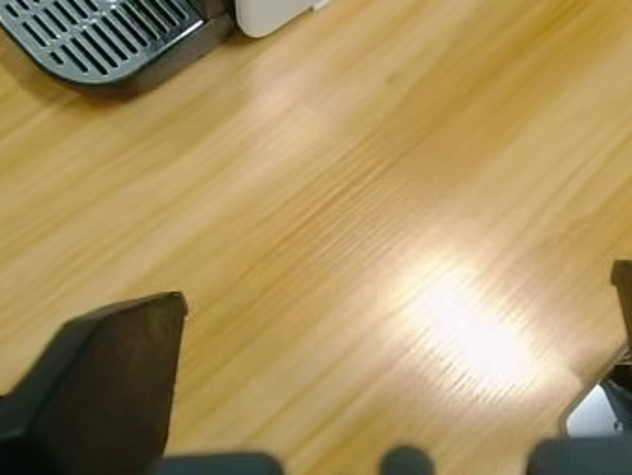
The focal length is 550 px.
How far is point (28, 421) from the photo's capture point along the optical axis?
75 millimetres

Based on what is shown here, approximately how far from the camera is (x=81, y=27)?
0.991ft

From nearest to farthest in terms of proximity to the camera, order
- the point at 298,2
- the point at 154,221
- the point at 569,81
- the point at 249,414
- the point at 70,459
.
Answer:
1. the point at 70,459
2. the point at 249,414
3. the point at 154,221
4. the point at 298,2
5. the point at 569,81

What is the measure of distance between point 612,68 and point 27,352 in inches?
14.91

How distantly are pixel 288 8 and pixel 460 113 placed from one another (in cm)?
11.1

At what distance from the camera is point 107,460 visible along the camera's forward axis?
0.089m

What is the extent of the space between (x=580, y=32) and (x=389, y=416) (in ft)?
0.900

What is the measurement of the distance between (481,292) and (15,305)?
24.1 cm

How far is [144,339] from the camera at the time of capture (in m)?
0.107

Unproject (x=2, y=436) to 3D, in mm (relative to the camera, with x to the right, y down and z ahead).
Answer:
(-40, 26, 73)

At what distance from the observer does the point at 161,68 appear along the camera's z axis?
12.24 inches

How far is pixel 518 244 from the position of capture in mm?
323

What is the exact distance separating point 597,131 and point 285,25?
20.0 cm

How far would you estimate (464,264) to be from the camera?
0.316 meters

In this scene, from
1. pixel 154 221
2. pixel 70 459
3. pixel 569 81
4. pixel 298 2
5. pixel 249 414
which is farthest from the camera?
pixel 569 81

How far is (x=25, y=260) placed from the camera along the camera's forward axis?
295 mm

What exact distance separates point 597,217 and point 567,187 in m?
0.026

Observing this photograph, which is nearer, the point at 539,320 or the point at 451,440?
the point at 451,440

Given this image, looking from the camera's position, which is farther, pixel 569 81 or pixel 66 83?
pixel 569 81

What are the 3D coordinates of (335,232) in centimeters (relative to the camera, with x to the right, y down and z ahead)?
(1.1, -0.2, 31.4)

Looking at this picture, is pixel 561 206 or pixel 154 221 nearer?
pixel 154 221

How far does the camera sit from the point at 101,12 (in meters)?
0.305

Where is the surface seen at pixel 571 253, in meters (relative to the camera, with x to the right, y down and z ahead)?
(0.155, 0.008, 0.324)
